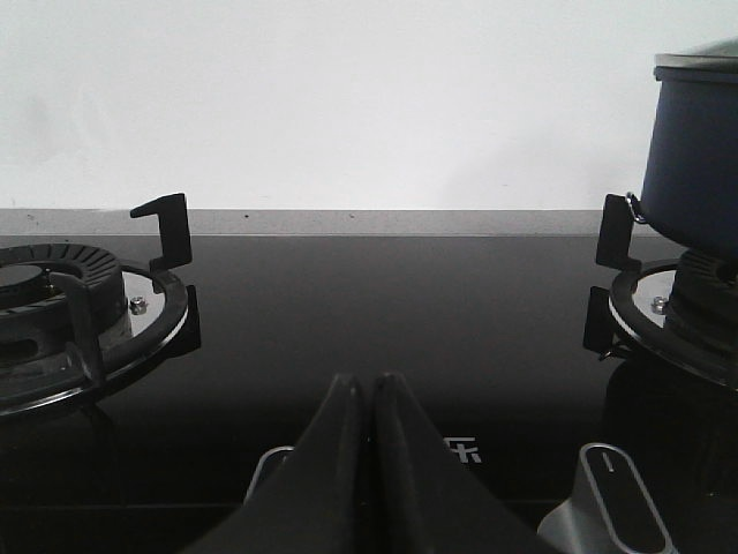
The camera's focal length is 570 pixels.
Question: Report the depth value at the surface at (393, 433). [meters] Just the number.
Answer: 0.088

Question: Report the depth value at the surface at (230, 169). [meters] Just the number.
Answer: 0.560

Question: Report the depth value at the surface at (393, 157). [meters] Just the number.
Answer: 0.561

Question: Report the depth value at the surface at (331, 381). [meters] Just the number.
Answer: 0.294

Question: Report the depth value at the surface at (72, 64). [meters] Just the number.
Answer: 0.519

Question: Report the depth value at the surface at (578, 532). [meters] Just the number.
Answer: 0.171

